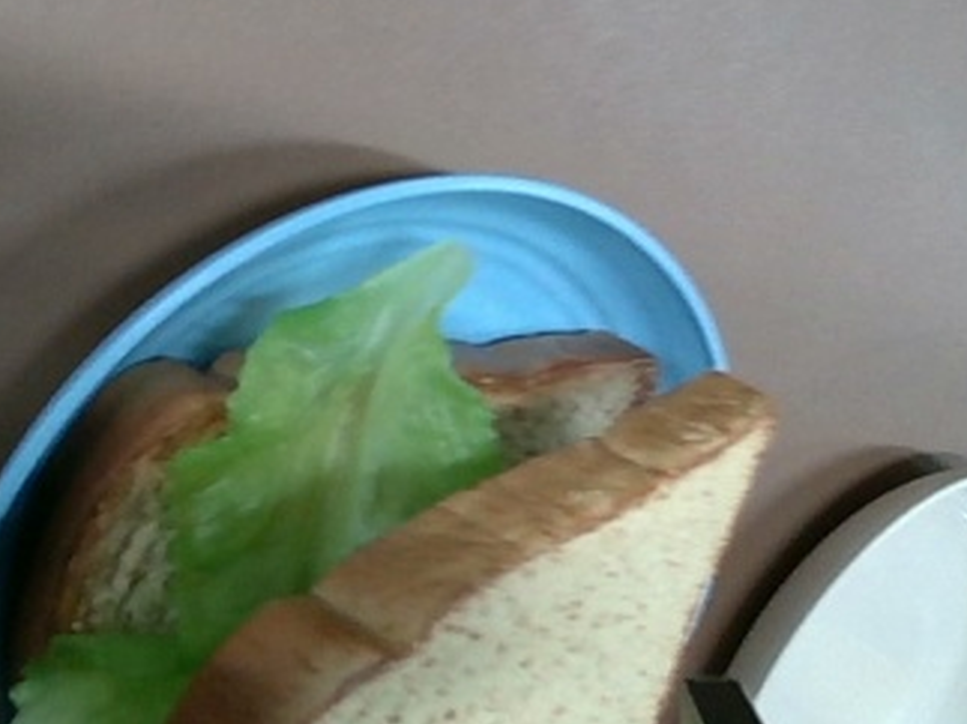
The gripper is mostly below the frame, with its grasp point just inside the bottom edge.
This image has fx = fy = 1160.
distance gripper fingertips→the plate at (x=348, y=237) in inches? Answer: 3.8
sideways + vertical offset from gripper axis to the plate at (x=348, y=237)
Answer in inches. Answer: left 0.1 / up 2.4
